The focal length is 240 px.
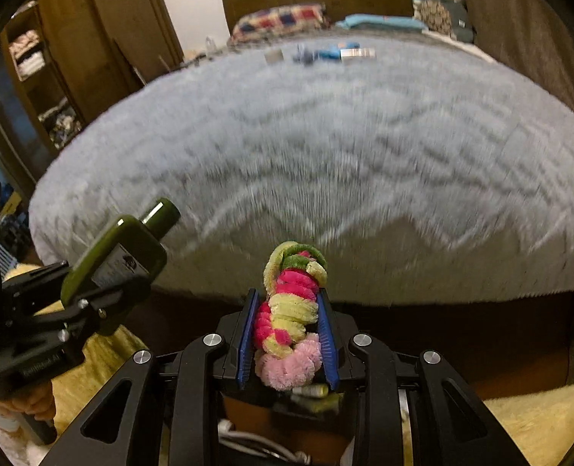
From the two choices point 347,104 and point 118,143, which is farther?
point 118,143

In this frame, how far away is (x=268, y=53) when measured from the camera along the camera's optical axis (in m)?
0.34

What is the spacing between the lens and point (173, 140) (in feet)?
0.69

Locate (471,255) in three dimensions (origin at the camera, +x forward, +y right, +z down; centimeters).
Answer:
(14.2, 14.5, 1.7)

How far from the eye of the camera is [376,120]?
0.496ft

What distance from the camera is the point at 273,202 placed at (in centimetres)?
16.5

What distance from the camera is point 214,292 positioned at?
0.28m

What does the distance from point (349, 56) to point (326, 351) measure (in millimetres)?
364

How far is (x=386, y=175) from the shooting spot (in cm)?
14.4

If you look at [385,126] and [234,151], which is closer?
[385,126]

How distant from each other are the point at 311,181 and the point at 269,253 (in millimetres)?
67

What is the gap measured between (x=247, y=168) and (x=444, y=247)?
0.16 m

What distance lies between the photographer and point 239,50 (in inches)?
37.54

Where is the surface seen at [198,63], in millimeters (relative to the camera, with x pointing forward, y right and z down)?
(956, -476, -922)

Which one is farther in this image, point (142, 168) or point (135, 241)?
point (142, 168)

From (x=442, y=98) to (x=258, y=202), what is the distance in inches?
7.70

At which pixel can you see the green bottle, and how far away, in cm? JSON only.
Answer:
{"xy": [114, 261], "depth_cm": 11.5}

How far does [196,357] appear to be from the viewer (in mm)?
65
